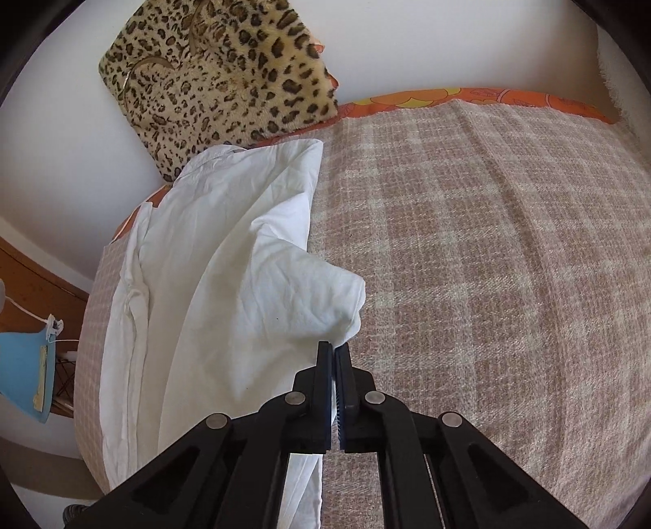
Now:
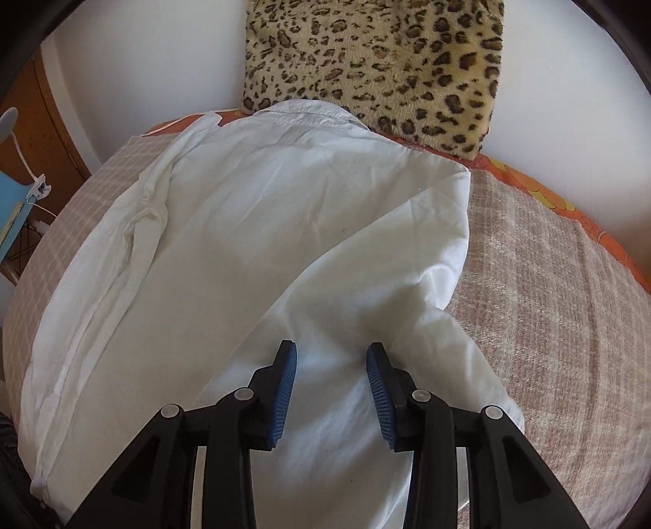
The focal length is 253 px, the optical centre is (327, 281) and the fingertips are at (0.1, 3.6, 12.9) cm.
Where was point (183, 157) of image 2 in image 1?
[142, 245]
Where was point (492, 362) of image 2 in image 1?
[366, 266]
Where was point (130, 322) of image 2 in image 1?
[150, 362]
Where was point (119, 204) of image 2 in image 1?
[116, 300]
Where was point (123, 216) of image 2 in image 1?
[121, 305]
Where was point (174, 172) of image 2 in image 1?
[141, 259]
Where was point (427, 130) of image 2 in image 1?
[286, 120]
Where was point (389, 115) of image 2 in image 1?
[256, 127]
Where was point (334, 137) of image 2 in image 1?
[225, 171]
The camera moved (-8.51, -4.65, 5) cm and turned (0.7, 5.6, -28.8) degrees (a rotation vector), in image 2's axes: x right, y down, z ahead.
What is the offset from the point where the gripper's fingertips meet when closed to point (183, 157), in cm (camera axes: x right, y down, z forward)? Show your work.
Match in image 1: (142, 245)
Lens distortion: too large to triangulate
Depth by eye: about 23.1 cm
Right of the camera: about -16.8 cm
Down from the camera: about -14.4 cm
From the fingertips = (right, down, depth) - fingertips = (-16.8, -14.4, 23.1) - (0.1, 3.6, 12.9) = (-16.9, -18.0, 10.2) cm
Would closing now pinch that exact spot? no
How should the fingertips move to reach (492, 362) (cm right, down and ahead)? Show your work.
Match in image 1: (366, 266)
Lens distortion: too large to triangulate
Depth by eye: about 11.9 cm
Right of the camera: about 9.6 cm
Down from the camera: about 4.7 cm
From the fingertips = (right, down, depth) - fingertips = (9.6, 4.7, 11.9) - (0.1, 3.6, 12.9) = (9.5, 1.1, -1.0) cm
Would closing now pinch that exact spot? no
